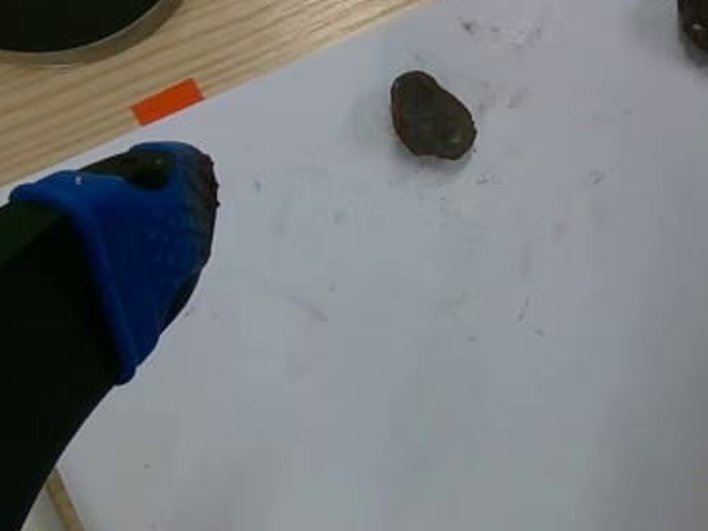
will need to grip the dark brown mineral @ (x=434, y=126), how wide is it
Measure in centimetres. About 2.0 centimetres.
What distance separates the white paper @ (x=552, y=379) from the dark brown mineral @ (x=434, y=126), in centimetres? My estimate is 8.4 centimetres.
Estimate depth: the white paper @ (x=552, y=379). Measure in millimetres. Roughly 226 millimetres from the viewpoint.
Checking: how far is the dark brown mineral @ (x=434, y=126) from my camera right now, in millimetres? It's 218 millimetres away.
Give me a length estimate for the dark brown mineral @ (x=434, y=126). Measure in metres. Best guess, 0.030 metres.
